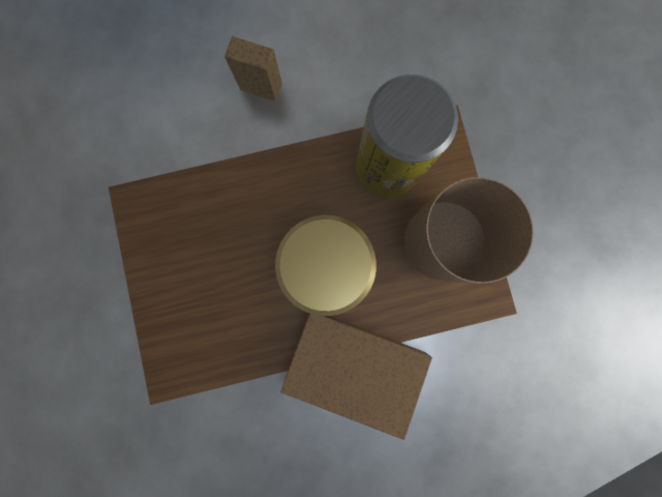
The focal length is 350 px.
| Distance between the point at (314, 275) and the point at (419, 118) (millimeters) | 135 |
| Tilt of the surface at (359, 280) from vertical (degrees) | 90 |
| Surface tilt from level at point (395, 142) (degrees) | 1 |
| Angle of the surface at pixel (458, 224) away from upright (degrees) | 90 |
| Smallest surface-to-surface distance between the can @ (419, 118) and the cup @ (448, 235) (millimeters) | 22 |
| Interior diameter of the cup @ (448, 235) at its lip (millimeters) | 81 |
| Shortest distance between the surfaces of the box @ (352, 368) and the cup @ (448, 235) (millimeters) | 71 |
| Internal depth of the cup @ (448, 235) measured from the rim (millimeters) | 83 |
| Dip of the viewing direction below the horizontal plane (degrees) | 85 |
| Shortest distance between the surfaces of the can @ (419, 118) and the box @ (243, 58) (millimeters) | 106 |
